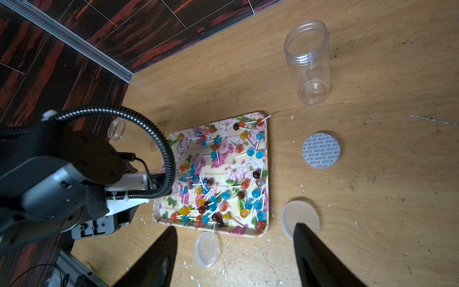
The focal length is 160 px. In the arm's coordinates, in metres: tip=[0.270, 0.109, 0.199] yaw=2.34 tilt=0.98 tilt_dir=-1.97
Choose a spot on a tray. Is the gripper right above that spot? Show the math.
Tray: at (248, 168)
Spot straight below the gripper: (294, 223)
Offset right in the image: about -0.074 m
Offset up in the image: about 0.088 m
Image right, in the arm's axes = (cos(yaw), sin(yaw)) = (cos(2.34), sin(2.34)) = (-0.696, 0.718)
Image up, in the arm's axes = (-sin(yaw), cos(yaw)) = (-0.718, -0.696)
Move = offset right * image right + offset up * image up = -0.074 * (-0.696, 0.718) + 0.088 * (-0.718, -0.696) = (-0.012, -0.114) m
Target = tip + move = (0.270, 0.109) + (-0.012, -0.114) = (0.258, -0.005) m
Distance to move = sqrt((-0.012)^2 + (-0.114)^2) = 0.115 m
Lined up (within 0.02 m)? 0.115 >= 0.02, so no
